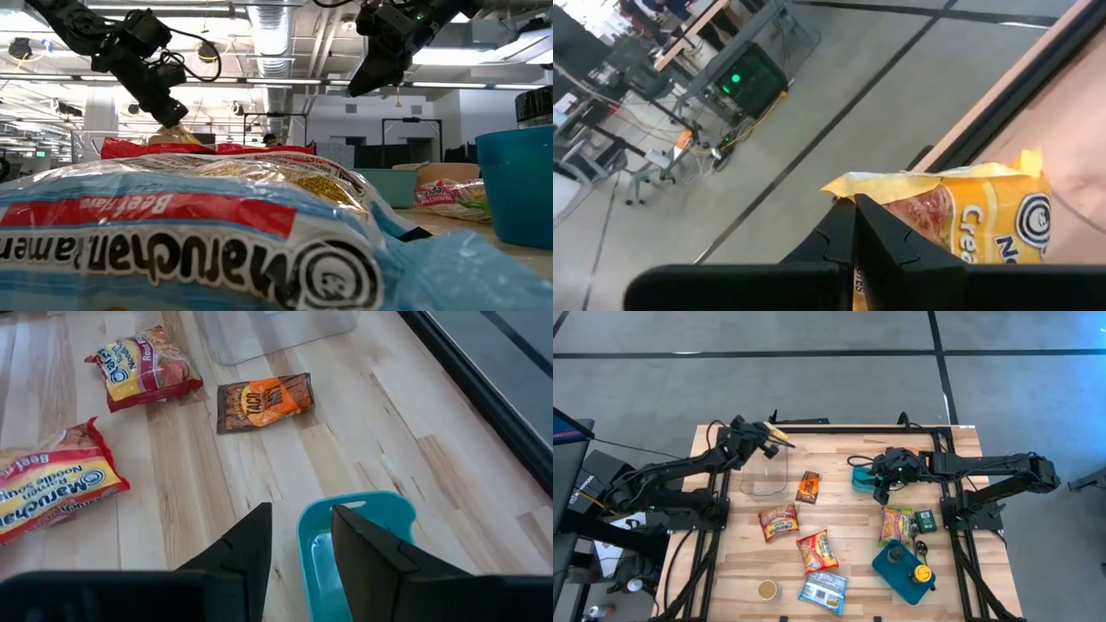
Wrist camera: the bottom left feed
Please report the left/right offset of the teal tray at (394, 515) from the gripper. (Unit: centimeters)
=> 9.7 right
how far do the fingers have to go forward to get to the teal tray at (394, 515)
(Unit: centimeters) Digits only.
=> 13.0
